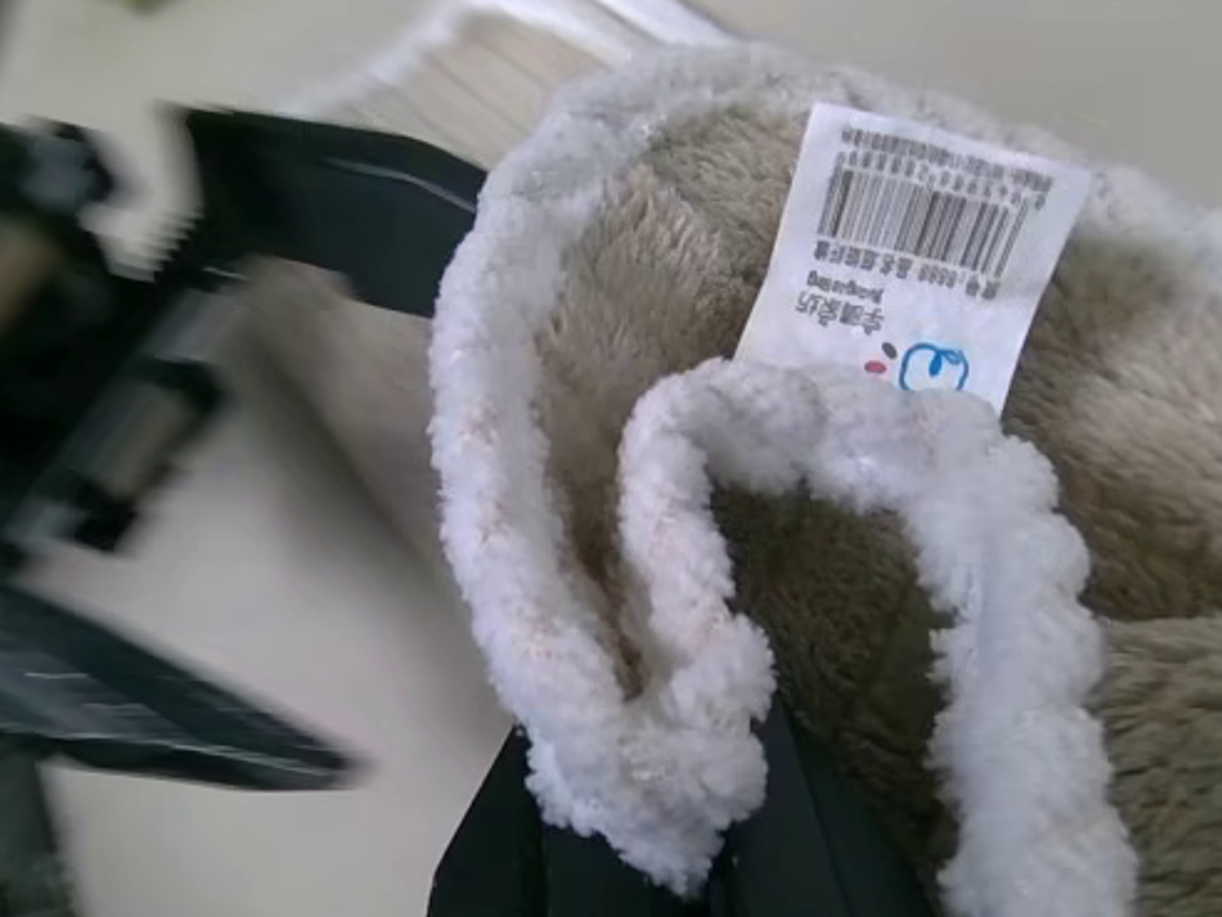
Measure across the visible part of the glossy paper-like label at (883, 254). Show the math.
Physical size ~ 2.6 cm
Edge pixels: (779, 225), (1040, 298)
Apparent size = sqrt((1040 - 779)**2 + (298 - 225)**2) = 271 px
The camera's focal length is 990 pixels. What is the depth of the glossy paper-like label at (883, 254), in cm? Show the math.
Distance = focal length * physical size / apparent size = 990 * 2.6 / 271 = 9.5 cm
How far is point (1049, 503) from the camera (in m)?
0.070
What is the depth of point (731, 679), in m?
0.065
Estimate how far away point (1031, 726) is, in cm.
6.1
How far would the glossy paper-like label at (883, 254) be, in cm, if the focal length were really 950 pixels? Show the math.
Distance = focal length * physical size / apparent size = 950 * 2.6 / 271 = 9.1 cm
